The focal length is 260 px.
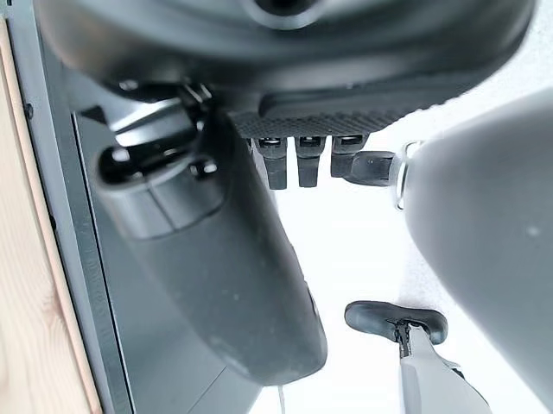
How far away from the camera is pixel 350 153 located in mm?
139

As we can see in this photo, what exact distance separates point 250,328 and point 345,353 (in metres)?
0.608

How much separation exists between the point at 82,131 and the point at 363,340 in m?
0.607

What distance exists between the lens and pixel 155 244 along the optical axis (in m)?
0.059

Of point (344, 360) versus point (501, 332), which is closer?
point (501, 332)

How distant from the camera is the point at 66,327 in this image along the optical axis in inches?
9.55

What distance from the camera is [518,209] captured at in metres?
0.140

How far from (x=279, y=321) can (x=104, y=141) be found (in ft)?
0.953

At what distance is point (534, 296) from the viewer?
0.134 m

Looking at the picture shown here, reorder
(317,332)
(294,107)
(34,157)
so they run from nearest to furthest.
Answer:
(294,107) < (317,332) < (34,157)

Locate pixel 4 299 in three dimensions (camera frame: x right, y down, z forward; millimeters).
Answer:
(-225, 71, 212)

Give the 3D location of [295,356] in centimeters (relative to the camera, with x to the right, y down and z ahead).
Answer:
(0.6, 4.4, 8.1)

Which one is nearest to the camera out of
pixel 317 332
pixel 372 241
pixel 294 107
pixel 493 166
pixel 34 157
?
pixel 294 107

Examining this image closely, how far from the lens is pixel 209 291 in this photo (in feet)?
0.221

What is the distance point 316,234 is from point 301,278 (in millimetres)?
509

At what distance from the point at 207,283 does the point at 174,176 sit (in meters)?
0.029

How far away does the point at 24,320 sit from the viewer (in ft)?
0.720

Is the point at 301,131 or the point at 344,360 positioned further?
the point at 344,360

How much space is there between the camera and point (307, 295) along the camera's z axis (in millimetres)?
82

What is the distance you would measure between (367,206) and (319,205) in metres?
0.100

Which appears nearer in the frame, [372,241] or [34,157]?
[34,157]

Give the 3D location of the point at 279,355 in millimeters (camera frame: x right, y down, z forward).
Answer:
(1, 43, 79)

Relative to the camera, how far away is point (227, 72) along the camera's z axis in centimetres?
5.2
